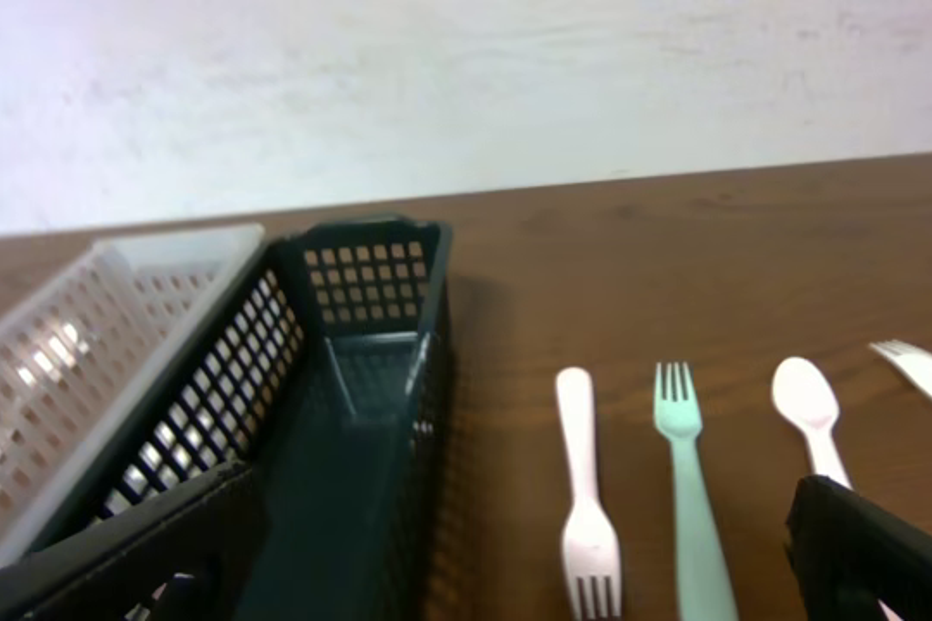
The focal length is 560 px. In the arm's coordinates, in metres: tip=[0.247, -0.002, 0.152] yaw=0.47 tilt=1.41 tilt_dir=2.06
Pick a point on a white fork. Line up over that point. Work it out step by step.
White fork: pixel (591, 545)
Spot straight below the gripper: below the picture
Offset right in the picture: about 0.009 m
Offset up in the picture: about 0.093 m
Picture right, in the arm's axes = (cos(yaw), sin(yaw)) = (cos(0.47), sin(0.47)) = (0.892, 0.453)
Picture up, in the arm's axes = (-sin(yaw), cos(yaw)) = (-0.453, 0.892)
Move = offset right * picture right + offset up * picture up = 0.009 * (0.892, 0.453) + 0.093 * (-0.453, 0.892) = (-0.034, 0.087) m
Target = tip + move = (0.247, -0.002) + (-0.034, 0.087) = (0.213, 0.085) m
Distance to move = sqrt((-0.034)^2 + 0.087^2) = 0.093 m
Lined up before the move (within 0.02 m)? 0.093 >= 0.02, so no
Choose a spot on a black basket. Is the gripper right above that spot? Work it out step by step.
Black basket: pixel (299, 390)
Spot straight below the gripper: below the picture
Offset right in the picture: about -0.172 m
Offset up in the picture: about 0.218 m
Picture right, in the arm's axes = (cos(yaw), sin(yaw)) = (cos(0.47), sin(0.47)) = (0.892, 0.453)
Picture up, in the arm's axes = (-sin(yaw), cos(yaw)) = (-0.453, 0.892)
Move = offset right * picture right + offset up * picture up = -0.172 * (0.892, 0.453) + 0.218 * (-0.453, 0.892) = (-0.252, 0.117) m
Target = tip + move = (0.247, -0.002) + (-0.252, 0.117) = (-0.005, 0.115) m
Distance to move = sqrt((-0.252)^2 + 0.117^2) = 0.278 m
Lined up (within 0.02 m)? 0.278 >= 0.02, so no
